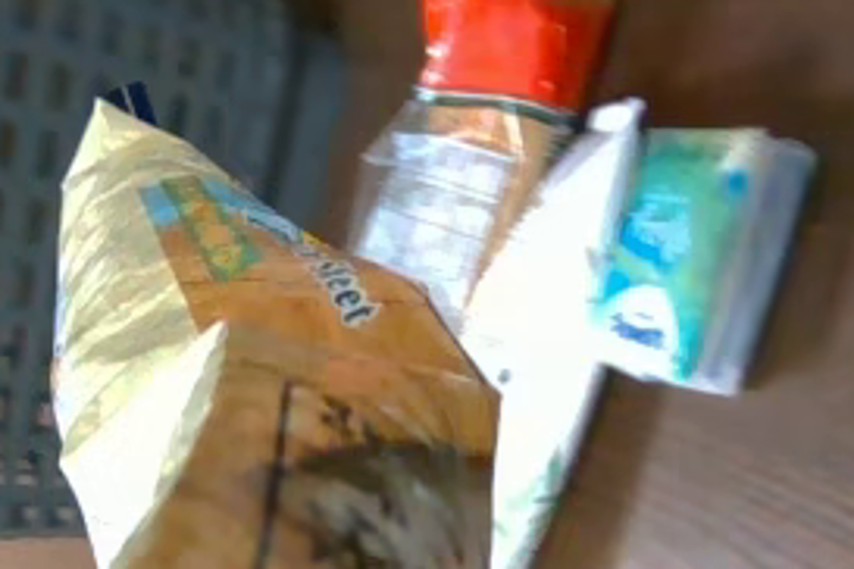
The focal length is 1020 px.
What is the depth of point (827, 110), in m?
0.284
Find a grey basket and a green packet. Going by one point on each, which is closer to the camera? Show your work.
Grey basket: at (20, 7), depth ≈ 52.6 cm
Green packet: at (721, 179), depth ≈ 27.9 cm
Depths: 27.9 < 52.6
Closer: green packet
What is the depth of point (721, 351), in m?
0.281
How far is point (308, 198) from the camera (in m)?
0.613
